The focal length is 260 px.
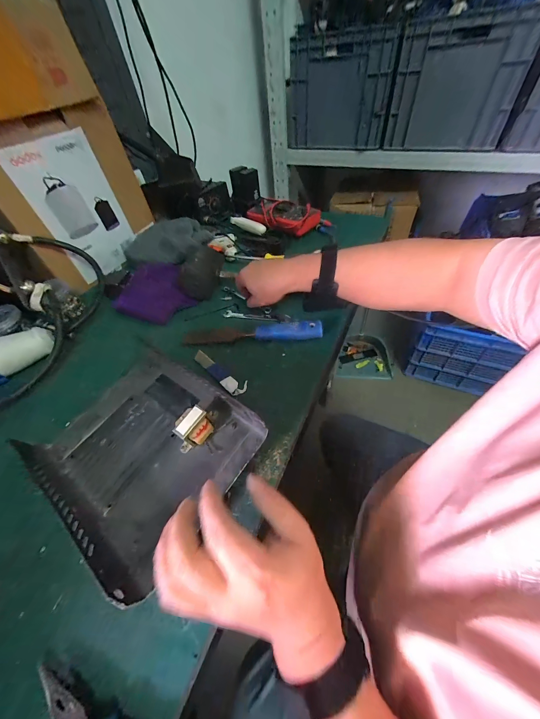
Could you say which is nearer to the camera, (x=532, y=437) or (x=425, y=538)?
(x=532, y=437)

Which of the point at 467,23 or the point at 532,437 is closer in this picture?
the point at 532,437

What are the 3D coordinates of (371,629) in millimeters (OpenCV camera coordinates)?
(95, 252, 246)

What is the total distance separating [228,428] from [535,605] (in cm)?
26.0

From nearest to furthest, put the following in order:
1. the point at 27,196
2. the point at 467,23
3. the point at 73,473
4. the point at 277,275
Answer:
the point at 73,473 < the point at 277,275 < the point at 27,196 < the point at 467,23

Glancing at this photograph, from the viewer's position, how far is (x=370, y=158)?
119.8cm

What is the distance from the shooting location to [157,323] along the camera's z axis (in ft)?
1.574

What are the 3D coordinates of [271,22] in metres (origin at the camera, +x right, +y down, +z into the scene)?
(0.004, -1.366, 1.068)

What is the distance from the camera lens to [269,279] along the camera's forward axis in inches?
15.55

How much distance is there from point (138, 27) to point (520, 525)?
1098mm

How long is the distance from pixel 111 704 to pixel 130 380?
0.974ft

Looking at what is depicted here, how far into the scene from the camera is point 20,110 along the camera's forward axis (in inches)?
16.40

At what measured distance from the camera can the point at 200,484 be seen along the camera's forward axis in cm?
27.5

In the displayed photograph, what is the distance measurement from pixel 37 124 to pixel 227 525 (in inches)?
25.78

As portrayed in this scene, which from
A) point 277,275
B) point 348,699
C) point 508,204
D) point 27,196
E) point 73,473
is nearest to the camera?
point 348,699

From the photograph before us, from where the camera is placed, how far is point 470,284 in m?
0.305

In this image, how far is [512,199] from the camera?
1330 millimetres

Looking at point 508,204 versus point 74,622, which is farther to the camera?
point 508,204

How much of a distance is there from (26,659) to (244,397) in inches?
11.90

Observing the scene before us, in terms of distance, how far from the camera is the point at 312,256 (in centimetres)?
37.4

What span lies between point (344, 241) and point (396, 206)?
731 mm

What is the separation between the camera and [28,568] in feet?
0.874

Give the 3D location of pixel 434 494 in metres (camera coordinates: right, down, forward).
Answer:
(0.165, 0.136, 0.264)
